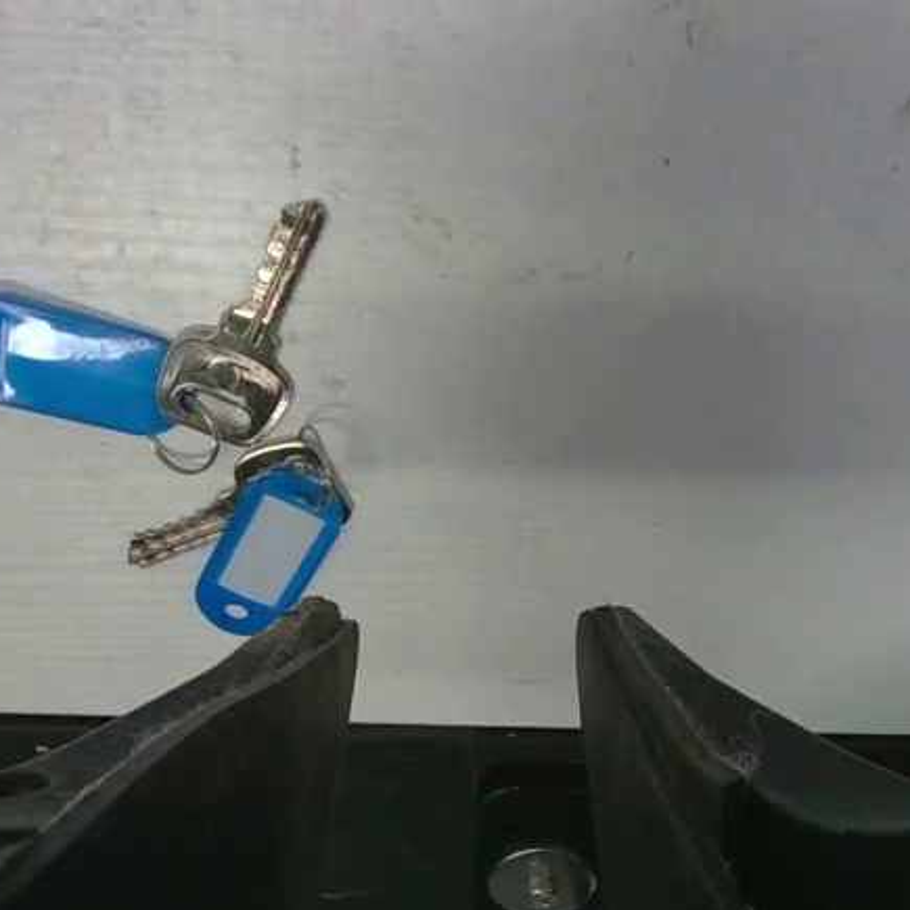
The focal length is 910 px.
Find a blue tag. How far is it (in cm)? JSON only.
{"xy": [285, 524], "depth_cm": 19.9}
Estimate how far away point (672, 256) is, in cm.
17.3
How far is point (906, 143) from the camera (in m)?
0.162
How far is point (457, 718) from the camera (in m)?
0.234
